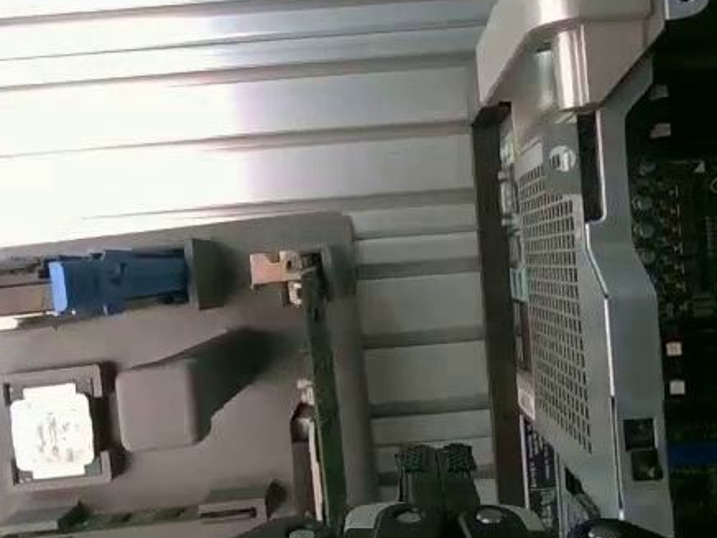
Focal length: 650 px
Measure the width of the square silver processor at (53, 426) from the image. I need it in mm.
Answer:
45 mm
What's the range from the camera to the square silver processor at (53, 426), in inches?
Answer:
13.6 in
